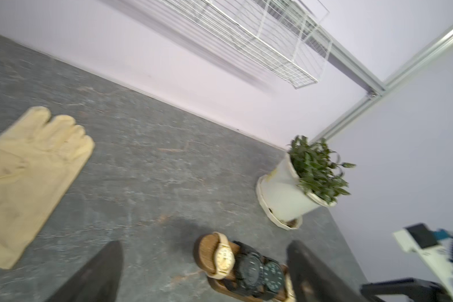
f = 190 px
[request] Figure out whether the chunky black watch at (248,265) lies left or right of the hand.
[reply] right
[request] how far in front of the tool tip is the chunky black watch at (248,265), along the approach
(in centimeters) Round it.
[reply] 12
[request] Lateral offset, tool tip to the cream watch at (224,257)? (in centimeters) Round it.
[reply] right: 4
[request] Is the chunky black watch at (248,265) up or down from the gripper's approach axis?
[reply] down
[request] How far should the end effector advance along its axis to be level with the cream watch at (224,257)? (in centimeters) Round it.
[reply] 13
